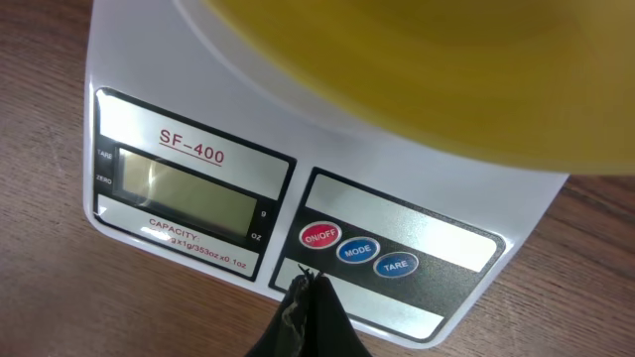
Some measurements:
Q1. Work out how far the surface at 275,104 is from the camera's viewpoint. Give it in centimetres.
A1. 9.7

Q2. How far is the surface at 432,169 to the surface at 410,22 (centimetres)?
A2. 4.2

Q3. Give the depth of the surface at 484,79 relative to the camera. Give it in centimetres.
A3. 8.5

